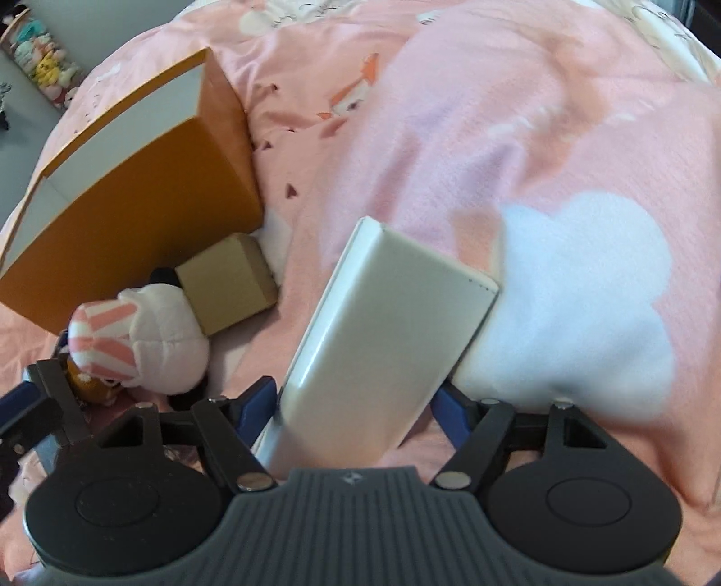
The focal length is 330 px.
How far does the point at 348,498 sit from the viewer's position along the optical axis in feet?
0.17

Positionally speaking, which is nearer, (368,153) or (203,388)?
(368,153)

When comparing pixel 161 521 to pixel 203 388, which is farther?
pixel 203 388

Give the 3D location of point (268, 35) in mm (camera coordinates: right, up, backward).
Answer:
(-122, 376, -351)

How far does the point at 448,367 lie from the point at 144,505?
0.312 feet

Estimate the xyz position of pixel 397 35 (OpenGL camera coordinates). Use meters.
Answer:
(0.051, 0.323, -0.311)

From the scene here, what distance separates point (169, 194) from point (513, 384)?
236 millimetres

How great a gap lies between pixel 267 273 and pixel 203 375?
90 millimetres

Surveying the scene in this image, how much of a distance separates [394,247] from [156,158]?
0.18 m

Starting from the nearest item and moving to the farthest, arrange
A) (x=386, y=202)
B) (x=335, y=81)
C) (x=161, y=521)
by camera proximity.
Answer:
1. (x=161, y=521)
2. (x=386, y=202)
3. (x=335, y=81)

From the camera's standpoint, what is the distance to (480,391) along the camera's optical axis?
10.4 centimetres

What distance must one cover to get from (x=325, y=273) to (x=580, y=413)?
0.18 meters

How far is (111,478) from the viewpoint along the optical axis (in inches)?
1.83

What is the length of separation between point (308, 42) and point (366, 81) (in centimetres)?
12.9

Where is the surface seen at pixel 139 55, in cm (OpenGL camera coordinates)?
(-39.9, 45.8, -39.7)

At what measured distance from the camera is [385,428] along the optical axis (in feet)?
0.38

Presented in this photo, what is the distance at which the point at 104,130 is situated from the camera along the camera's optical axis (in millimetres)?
294

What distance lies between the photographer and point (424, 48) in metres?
0.17

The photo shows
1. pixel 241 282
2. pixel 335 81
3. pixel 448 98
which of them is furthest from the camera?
pixel 335 81

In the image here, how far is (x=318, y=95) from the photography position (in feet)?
1.04

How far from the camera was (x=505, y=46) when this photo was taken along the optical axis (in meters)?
0.13

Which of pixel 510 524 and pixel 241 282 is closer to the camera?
pixel 510 524

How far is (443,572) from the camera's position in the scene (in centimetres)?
3.5
